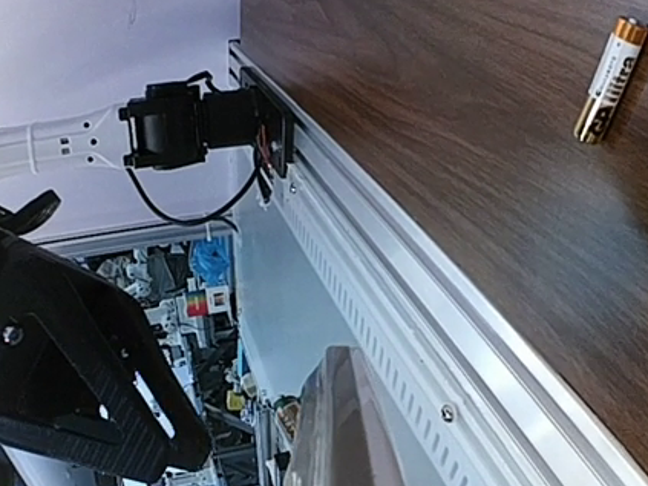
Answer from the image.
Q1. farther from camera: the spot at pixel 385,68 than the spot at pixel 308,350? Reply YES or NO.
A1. NO.

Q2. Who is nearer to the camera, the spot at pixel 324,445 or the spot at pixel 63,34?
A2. The spot at pixel 324,445.

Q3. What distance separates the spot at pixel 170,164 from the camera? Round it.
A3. Approximately 0.50 m.

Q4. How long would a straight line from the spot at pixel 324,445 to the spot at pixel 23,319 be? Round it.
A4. Approximately 0.11 m.

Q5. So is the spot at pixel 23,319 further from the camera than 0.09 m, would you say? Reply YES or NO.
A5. YES.

